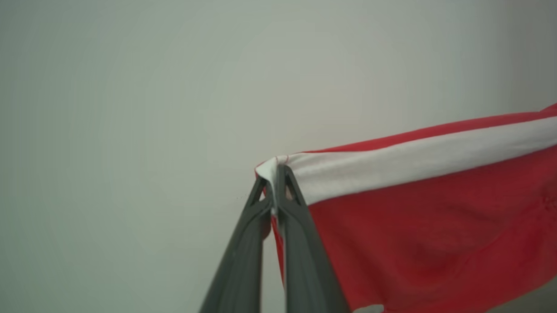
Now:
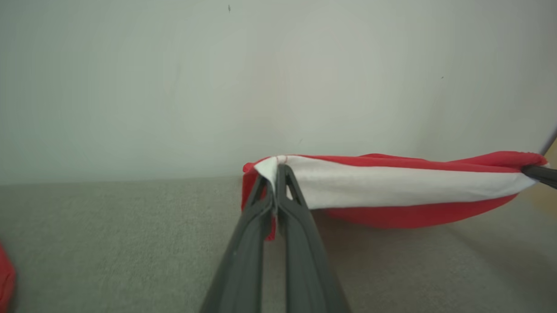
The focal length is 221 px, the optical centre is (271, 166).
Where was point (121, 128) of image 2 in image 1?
out of view
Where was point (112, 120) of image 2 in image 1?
out of view
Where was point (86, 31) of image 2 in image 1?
[121, 290]
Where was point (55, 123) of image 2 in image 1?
out of view
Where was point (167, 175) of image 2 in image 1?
out of view
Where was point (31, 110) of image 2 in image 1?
out of view
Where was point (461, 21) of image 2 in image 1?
[491, 73]
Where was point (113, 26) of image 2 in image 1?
[146, 273]
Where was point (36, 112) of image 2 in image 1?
out of view
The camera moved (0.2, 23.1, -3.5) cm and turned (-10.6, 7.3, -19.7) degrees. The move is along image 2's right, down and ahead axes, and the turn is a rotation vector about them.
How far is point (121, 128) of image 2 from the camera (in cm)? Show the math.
Match in image 1: out of view, so can't triangulate
Depth by eye: about 37.8 cm
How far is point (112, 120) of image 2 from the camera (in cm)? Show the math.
Match in image 1: out of view, so can't triangulate
Depth by eye: about 36.8 cm
